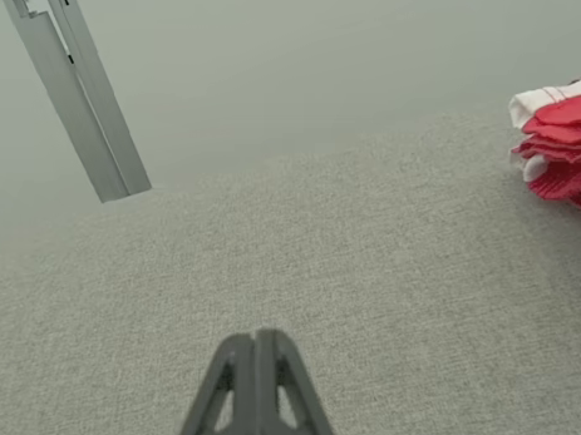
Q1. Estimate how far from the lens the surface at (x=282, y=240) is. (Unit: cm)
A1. 33 centimeters.

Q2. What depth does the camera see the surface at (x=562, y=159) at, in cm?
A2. Estimated at 26 centimeters.

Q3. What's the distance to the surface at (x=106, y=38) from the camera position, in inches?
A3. That's 28 inches.

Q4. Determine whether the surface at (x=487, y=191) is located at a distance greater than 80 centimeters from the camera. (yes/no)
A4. no

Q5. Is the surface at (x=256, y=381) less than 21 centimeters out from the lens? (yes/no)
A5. yes

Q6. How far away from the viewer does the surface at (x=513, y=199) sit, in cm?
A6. The camera is 31 centimeters from the surface at (x=513, y=199).

